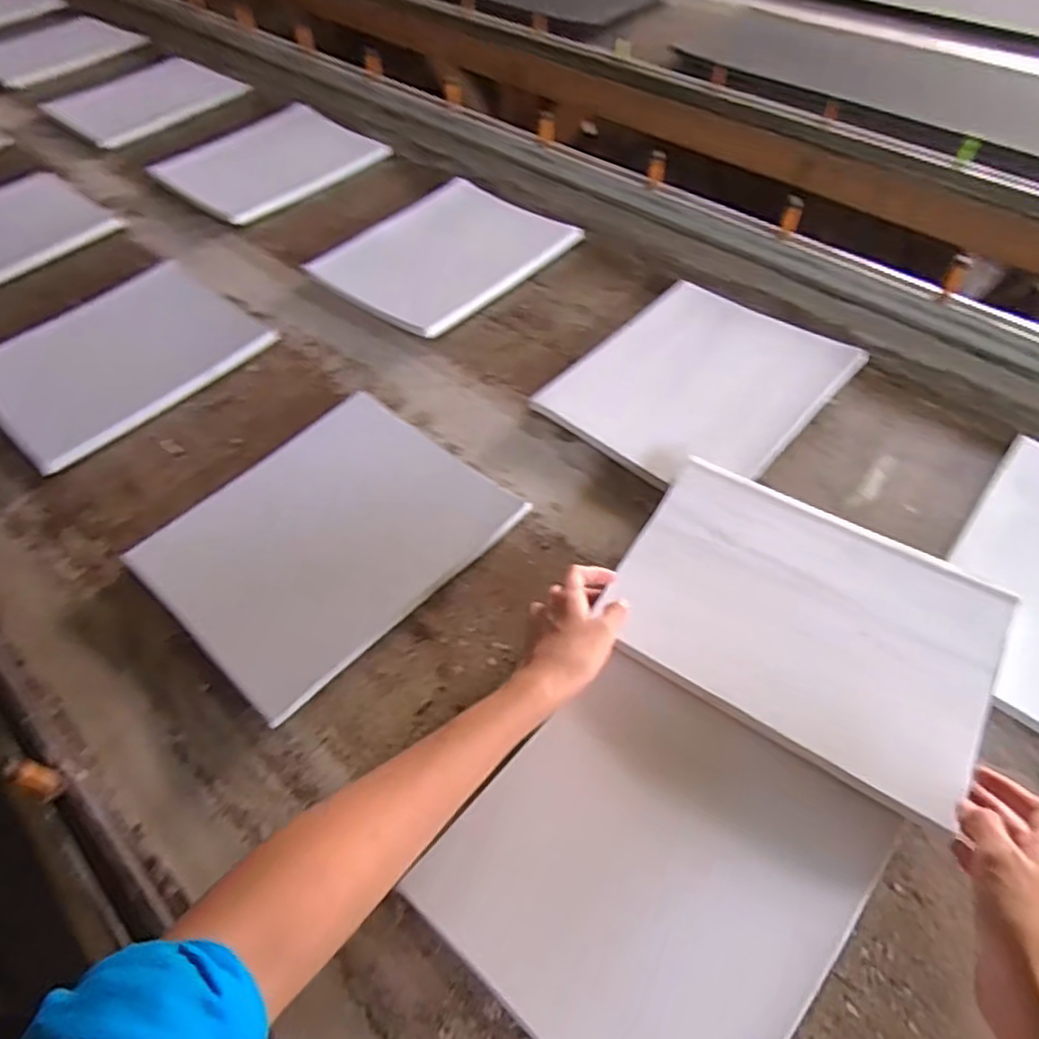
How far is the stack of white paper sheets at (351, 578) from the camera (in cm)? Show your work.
Opposite edges: (198, 645), (438, 443)
Physical size ≈ 27.6 cm
Size in pixels = √((438 − 198)² + (645 − 443)²) = 314 px
Focal length ≈ 670 px
Depth = focal length × physical size / size in pixels = 670 × 27.6 / 314 = 58.9 cm
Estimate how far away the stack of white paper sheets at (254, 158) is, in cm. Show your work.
Opposite edges: (148, 173), (390, 150)
Physical size ≈ 36.8 cm
Size in pixels = √((390 − 148)² + (173 − 150)²) = 243 px
Depth = focal length × physical size / size in pixels = 670 × 36.8 / 243 = 101.5 cm
